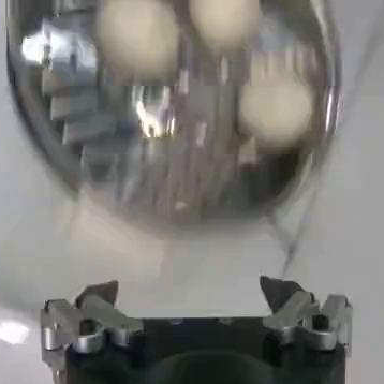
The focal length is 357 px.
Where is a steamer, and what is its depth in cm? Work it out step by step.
Position in the image: (45, 118)
Edges: (26, 123), (337, 123)
Span in pixels = 337 - 26 = 311 px
Actual span: about 27.9 cm
Depth = focal length * actual span / span in pixels = 357 * 27.9 / 311 = 32.0 cm
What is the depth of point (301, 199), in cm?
60.0
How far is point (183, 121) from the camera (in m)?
0.352
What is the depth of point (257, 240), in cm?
56.7
